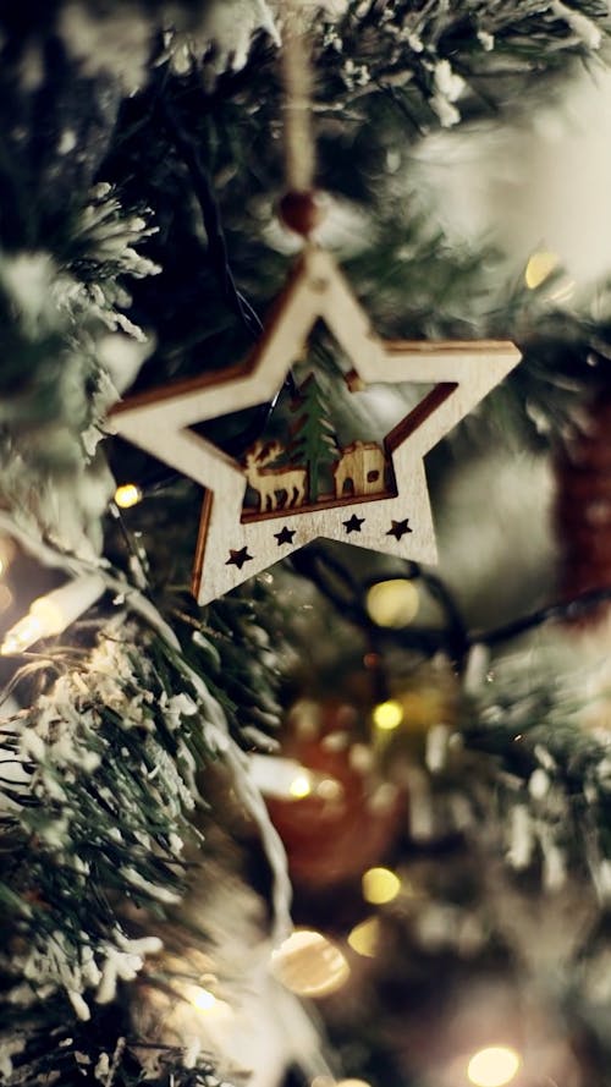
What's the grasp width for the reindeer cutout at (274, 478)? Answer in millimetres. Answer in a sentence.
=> The width of the reindeer cutout at (274, 478) is 12 mm.
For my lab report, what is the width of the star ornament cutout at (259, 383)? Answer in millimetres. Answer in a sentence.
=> Measured across, the star ornament cutout at (259, 383) comes to 75 mm.
